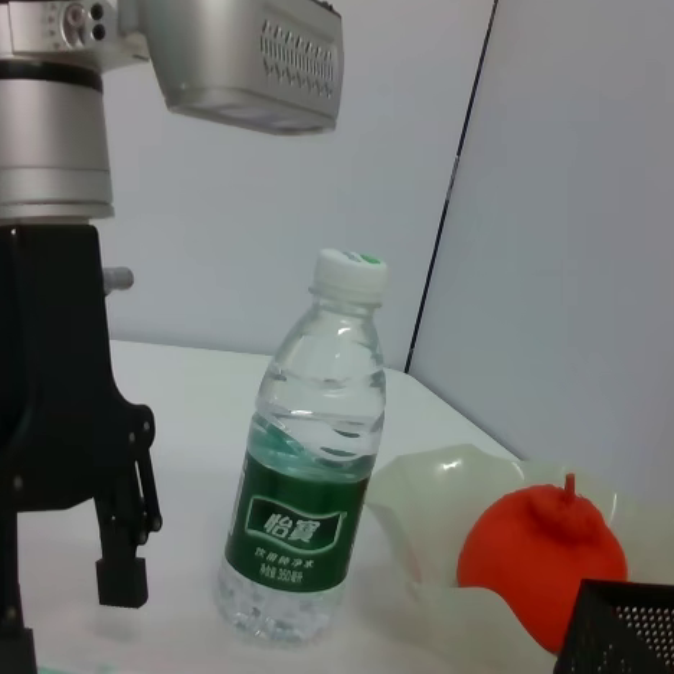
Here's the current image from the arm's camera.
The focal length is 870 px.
1. What's the actual width across the bottle (centimetres)?
5.8 centimetres
2. How long is the bottle in actual size (centimetres)?
18.0 centimetres
3. Compute the depth of the bottle in camera coordinates. Answer in centimetres.
38.0 centimetres
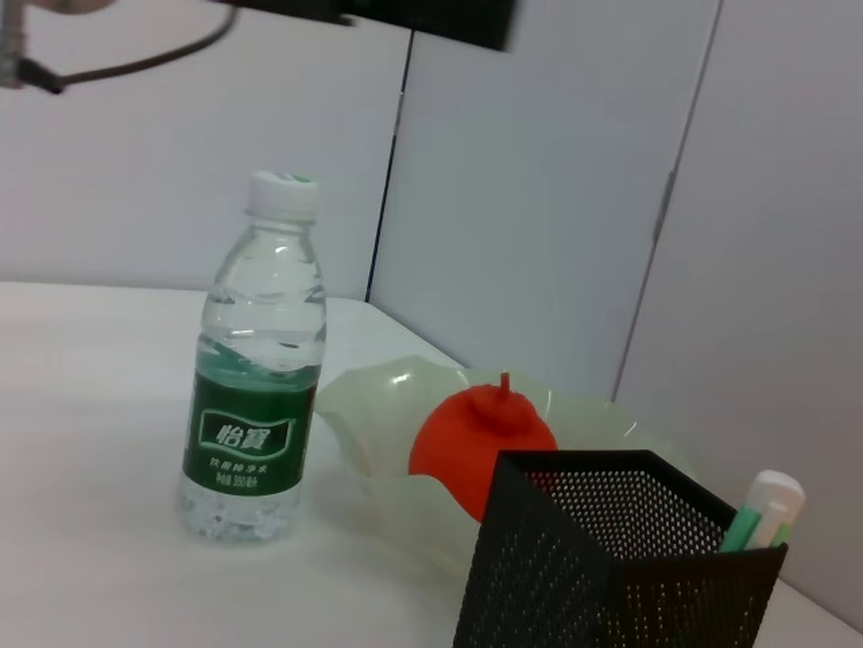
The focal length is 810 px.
4. Compute the depth of the bottle in camera coordinates. Answer in centimetres.
37.8 centimetres
